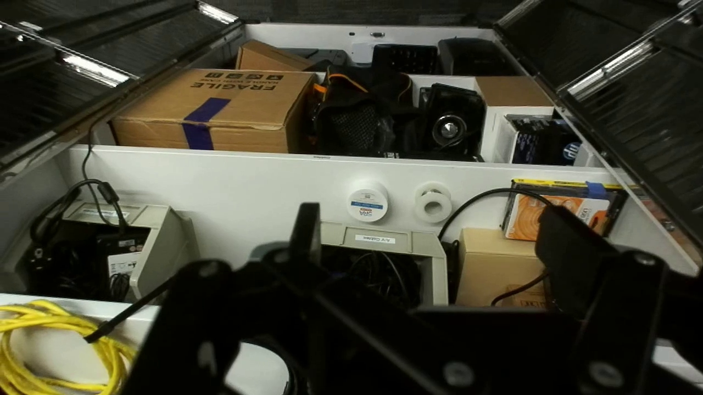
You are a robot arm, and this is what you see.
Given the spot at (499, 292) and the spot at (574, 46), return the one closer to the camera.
spot at (499, 292)
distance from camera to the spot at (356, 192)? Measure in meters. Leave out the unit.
0.613
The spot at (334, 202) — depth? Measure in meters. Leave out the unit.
0.654
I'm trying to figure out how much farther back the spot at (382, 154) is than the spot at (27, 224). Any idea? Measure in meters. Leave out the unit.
0.205
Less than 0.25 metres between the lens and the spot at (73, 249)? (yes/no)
No.
